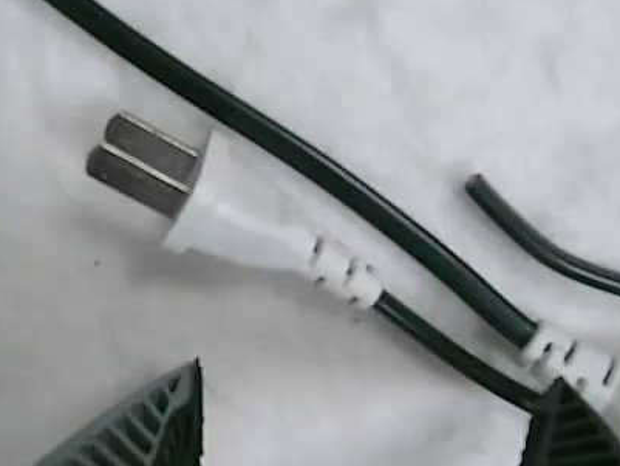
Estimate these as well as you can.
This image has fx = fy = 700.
Prompt: In this picture, how far from the camera is point column 549, row 191? Tell me briefly.
Response: About 4.9 in.

Prompt: distance camera point column 17, row 318
Answer in a sentence.
Response: Point column 17, row 318 sits about 5.2 in away.

Prompt: How far is point column 549, row 191 to the prongs @ column 141, row 160? Answer in a sentence.
Response: It comes to 2.7 in.

Prompt: Can you tell how far point column 118, row 154 is from the camera? Tell me briefly.
Response: 4.6 in or so.

Prompt: Is the camera more than 10 in away from the prongs @ column 141, row 160?
Response: No

